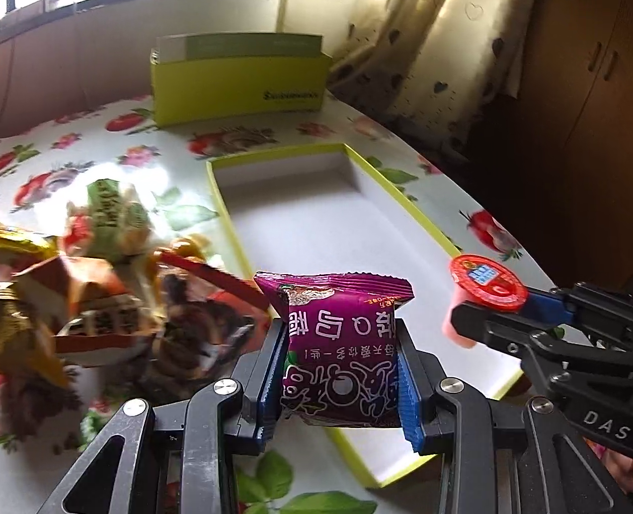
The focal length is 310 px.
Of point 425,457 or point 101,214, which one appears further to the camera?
point 101,214

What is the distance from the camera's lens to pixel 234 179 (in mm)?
277

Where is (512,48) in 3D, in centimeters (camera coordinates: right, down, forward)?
(57.2, -61.9, 61.8)

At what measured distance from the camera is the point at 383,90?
722mm

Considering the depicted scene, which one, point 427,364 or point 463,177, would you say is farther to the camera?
point 463,177

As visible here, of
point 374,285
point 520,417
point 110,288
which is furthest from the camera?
point 110,288

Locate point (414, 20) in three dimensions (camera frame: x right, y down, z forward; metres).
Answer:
(0.221, -0.555, 0.543)

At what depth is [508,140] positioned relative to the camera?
79.0 cm

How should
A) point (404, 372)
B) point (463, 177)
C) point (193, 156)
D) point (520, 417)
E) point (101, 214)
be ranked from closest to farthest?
1. point (520, 417)
2. point (404, 372)
3. point (101, 214)
4. point (193, 156)
5. point (463, 177)

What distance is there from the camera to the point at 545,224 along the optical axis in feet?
2.487

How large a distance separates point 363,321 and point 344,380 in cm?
2.0

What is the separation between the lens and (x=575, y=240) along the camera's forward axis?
67.8 centimetres

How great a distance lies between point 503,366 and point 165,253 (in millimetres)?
244

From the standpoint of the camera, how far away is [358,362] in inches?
3.66

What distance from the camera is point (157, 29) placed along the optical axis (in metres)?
0.439

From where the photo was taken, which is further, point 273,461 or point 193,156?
point 193,156

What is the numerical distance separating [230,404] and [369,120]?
1.559 feet

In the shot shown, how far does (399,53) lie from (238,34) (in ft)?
1.548

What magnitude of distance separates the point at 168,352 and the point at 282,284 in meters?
0.080

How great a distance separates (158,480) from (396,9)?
29.85 inches

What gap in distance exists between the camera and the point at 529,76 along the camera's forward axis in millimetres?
650

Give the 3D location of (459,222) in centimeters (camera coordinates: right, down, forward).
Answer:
(15.9, -3.9, 31.8)

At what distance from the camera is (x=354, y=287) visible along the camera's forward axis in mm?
114
